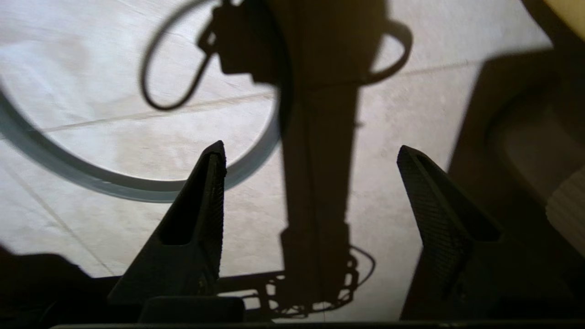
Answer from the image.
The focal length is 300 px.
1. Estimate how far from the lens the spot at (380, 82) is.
It's 28.2 cm away.
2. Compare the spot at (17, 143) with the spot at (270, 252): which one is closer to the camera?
Going with the spot at (17, 143).
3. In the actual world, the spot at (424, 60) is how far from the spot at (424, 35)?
The distance is about 2.4 cm.
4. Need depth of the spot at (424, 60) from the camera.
Approximately 27.4 cm.
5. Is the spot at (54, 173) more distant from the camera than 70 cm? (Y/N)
N
